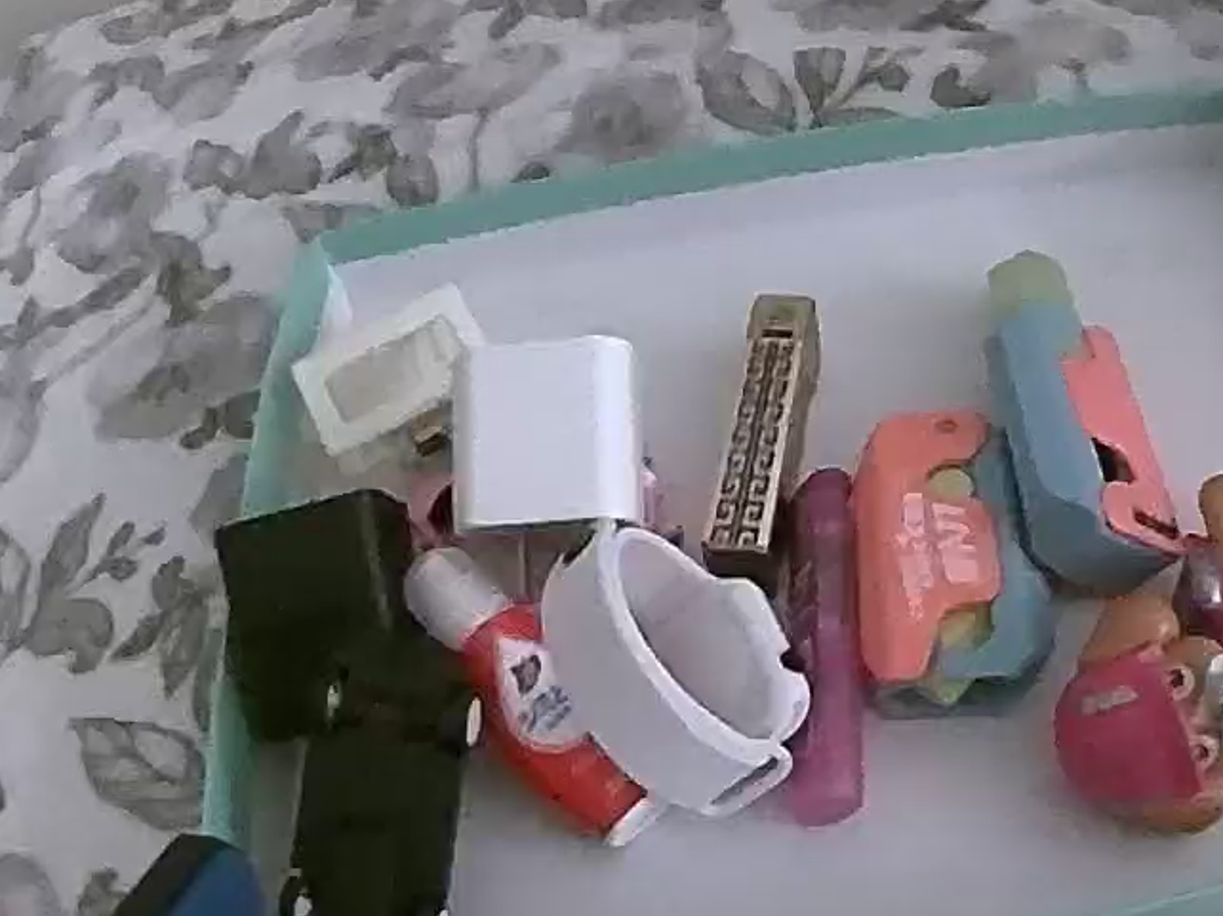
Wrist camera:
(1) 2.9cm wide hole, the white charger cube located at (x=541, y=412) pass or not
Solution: No
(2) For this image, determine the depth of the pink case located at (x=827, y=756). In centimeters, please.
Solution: 23.5cm or so.
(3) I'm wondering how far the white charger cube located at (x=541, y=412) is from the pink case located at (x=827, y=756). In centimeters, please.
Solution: Looks like 9.8cm.
